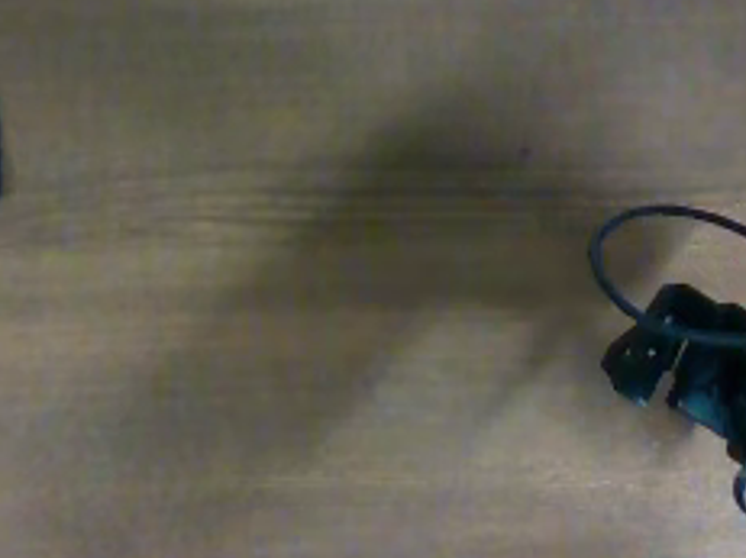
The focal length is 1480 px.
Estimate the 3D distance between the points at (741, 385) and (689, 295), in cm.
5.6
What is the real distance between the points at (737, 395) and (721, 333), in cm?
3.2
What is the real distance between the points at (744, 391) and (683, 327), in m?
0.048
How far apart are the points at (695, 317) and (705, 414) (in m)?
0.055
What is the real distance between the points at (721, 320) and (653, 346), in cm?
3.7
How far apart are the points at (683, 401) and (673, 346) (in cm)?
3.6
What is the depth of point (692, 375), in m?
0.756
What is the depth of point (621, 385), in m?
0.775
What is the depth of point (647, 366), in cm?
78.0
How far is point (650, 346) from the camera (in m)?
0.774
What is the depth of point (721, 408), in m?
0.758
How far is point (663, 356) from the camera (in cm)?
77.6
